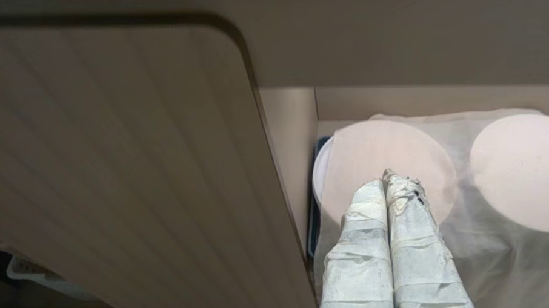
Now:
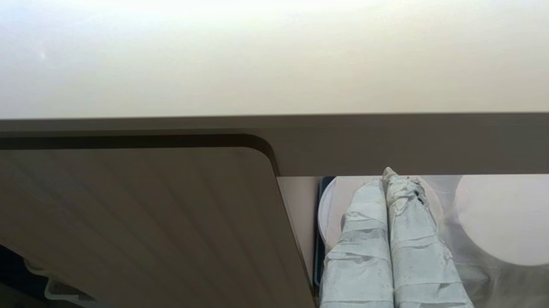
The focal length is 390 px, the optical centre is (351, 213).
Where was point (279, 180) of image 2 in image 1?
[259, 94]
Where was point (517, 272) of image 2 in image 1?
[544, 241]
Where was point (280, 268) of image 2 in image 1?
[265, 228]
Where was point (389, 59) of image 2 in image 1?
out of view
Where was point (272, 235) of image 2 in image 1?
[253, 177]
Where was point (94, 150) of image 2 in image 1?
out of view
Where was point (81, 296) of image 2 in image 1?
[48, 275]
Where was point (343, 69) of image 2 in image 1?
out of view
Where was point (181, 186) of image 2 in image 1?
[127, 97]
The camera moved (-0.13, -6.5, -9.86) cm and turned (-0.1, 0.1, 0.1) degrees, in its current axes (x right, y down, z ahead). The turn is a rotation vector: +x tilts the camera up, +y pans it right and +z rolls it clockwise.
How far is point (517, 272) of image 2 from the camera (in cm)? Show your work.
Same point in image 1: (544, 241)
Lens distortion: small
With the camera's turn undone = (544, 241) rotated by (0.1, -0.1, -0.1) degrees = (543, 240)
Shift in y = 240 - 272 = -32 px
Pixels from centre = 240 - 213 = 27 px
Depth = (focal length * move down - pixels from centre * move ahead) / shift = (390 * (-6.5) - 27 * (-9.86)) / (-32) = (-2535 - (-266.22)) / (-32) = -2268.78 / (-32) = 70.9 cm
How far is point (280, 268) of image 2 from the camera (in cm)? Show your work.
Same point in image 1: (265, 228)
Lens distortion: small
With the camera's turn undone = (265, 228) rotated by (0.1, -0.1, -0.1) degrees = (264, 227)
Shift in y = 227 - 268 = -41 px
Pixels from centre = 227 - 213 = 14 px
Depth = (focal length * move down - pixels from centre * move ahead) / shift = (390 * (-6.5) - 14 * (-9.86)) / (-41) = (-2535 - (-138.04)) / (-41) = -2396.96 / (-41) = 58.5 cm
